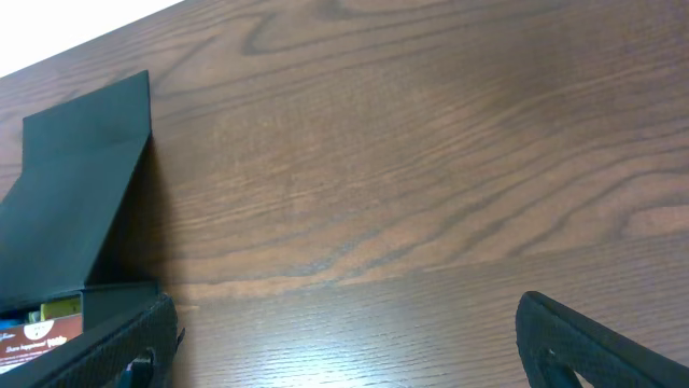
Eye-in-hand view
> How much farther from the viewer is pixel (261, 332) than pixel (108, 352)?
24.4 centimeters
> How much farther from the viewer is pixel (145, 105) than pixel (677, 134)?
14.8 centimeters
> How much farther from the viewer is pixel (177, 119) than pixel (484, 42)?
8.2 centimeters
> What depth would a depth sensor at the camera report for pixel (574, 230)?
25.8 centimeters
